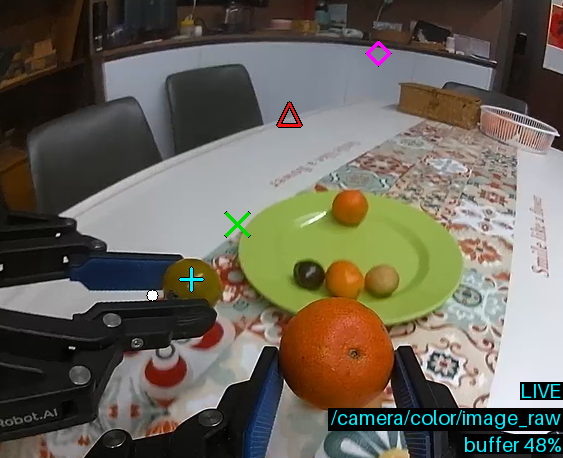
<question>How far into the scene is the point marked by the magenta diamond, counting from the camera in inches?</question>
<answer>71.7 inches</answer>
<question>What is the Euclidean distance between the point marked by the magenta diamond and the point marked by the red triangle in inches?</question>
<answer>30.0 inches</answer>
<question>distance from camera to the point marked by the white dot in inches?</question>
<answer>11.4 inches</answer>
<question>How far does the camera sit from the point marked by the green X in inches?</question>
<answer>15.9 inches</answer>
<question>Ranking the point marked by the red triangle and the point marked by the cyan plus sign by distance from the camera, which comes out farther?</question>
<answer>The point marked by the red triangle</answer>
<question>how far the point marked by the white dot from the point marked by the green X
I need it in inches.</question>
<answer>5.8 inches</answer>
